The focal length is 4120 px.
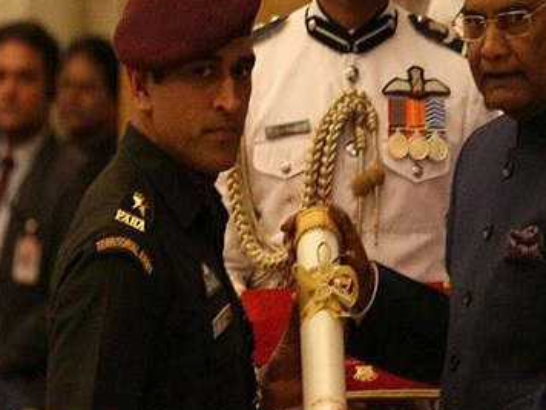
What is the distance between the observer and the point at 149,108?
234 inches

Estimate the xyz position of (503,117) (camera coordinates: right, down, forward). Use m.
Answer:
(0.37, -0.14, 6.65)

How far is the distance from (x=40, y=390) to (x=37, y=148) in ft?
3.08

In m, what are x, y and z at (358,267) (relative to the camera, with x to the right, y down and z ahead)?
(0.14, 0.10, 6.60)

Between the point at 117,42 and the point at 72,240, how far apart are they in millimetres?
326

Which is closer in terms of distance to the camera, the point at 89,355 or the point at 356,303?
the point at 89,355

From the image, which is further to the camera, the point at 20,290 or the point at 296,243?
the point at 20,290

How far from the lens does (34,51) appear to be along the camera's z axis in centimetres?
1271

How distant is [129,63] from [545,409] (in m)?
0.79

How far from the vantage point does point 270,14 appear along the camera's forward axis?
980cm

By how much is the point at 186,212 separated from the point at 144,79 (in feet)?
0.66

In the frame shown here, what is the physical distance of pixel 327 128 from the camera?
7.56 metres

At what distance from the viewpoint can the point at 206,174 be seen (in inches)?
237

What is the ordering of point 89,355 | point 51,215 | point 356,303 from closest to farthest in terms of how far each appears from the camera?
point 89,355, point 356,303, point 51,215

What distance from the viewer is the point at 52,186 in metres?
11.7

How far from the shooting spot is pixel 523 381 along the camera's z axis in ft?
20.1

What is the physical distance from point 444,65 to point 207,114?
6.07 feet

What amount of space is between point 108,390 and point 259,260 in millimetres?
1982

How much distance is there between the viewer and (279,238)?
754 centimetres

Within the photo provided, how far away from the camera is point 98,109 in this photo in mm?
12831

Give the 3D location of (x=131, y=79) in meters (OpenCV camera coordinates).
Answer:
(-0.21, -0.18, 5.97)

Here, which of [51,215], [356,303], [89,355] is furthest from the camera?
[51,215]

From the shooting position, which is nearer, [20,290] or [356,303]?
[356,303]
